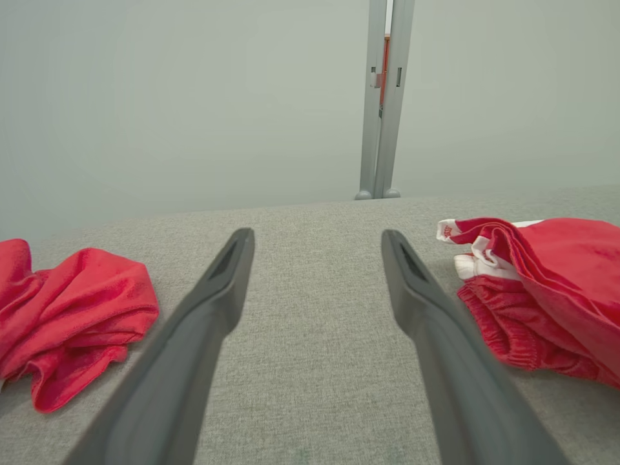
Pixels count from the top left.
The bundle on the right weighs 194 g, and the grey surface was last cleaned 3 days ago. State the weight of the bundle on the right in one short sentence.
The bundle on the right weighs 194 g.
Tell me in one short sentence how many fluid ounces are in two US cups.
Two US cups hold 16 US fluid ounces.
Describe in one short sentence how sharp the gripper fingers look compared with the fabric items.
The gripper fingers look blurry, while the fabric items are in sharper focus.
how far apart the grey metal post seen at (395,103) and the garment seen at (578,303)
[cm] Reply in plain English.
About 55.7 cm, straight-line.
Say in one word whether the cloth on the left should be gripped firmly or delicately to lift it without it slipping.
Firmly
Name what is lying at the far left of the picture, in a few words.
A crumpled red cloth
